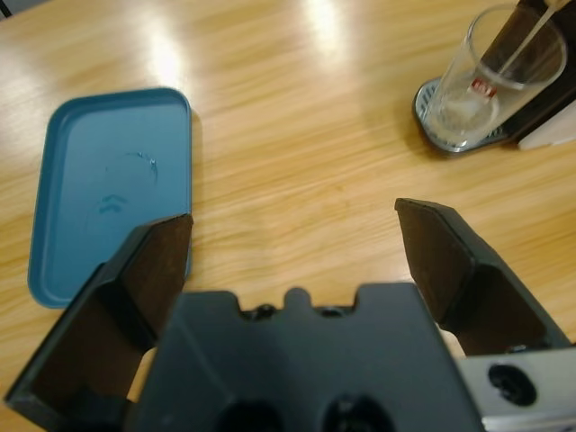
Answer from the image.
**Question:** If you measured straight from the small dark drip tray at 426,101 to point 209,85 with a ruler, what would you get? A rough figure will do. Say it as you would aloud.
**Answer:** twenty-four centimetres

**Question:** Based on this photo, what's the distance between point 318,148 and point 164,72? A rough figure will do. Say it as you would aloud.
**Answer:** twenty-one centimetres

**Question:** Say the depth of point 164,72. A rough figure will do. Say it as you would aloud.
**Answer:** thirty-two centimetres

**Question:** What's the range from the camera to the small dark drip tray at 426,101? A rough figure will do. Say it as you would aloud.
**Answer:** twenty-seven centimetres

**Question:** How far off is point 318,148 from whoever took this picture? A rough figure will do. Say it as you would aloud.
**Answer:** twenty-nine centimetres

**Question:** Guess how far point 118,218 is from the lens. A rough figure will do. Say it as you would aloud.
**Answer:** twenty-nine centimetres

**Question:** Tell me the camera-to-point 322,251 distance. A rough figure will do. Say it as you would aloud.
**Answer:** twenty-seven centimetres

